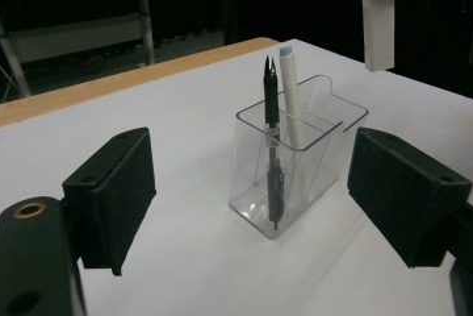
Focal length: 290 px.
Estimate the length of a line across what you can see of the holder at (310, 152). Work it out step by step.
Real span ≈ 15.3 cm
Edge pixels: (229, 204), (337, 96)
Span in the image = sqrt((337 - 229)^2 + (204 - 96)^2) = 153 px
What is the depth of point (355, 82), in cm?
53.0
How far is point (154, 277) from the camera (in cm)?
22.1
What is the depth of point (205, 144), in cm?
35.5
